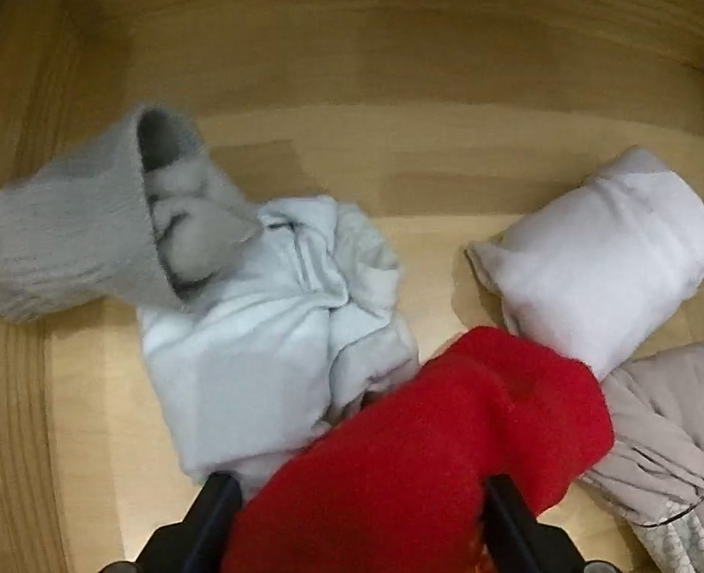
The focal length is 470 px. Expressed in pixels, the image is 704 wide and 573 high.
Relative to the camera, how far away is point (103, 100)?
0.186 m

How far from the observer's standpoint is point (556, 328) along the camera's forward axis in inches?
5.28

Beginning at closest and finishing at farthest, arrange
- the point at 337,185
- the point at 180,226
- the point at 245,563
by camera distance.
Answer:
1. the point at 245,563
2. the point at 180,226
3. the point at 337,185

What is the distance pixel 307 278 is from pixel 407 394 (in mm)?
43

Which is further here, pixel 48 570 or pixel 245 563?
pixel 48 570

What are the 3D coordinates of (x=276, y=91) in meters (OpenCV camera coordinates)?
(-0.033, -0.087, 0.191)

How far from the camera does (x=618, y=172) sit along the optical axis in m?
0.151

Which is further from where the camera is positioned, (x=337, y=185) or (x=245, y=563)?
(x=337, y=185)

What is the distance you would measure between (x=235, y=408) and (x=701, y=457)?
0.154 metres

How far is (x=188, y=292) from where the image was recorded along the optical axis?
11.5cm

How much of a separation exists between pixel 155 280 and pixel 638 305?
0.142 m

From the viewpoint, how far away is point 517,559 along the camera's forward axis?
73 mm

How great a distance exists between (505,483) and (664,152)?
20.5 centimetres

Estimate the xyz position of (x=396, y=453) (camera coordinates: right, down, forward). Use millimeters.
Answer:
(9, 34, 91)

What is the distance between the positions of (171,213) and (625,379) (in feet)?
0.494

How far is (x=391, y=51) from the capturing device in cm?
20.1

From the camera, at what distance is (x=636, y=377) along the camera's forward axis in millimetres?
140

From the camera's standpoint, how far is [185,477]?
5.75 inches

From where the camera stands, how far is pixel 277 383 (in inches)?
4.58

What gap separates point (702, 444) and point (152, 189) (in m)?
0.188

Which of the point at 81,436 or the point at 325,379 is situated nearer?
the point at 325,379

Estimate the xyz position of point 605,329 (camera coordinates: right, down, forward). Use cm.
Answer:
(8.0, 1.1, 13.1)

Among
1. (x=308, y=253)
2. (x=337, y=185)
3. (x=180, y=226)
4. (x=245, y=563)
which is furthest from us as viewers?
(x=337, y=185)
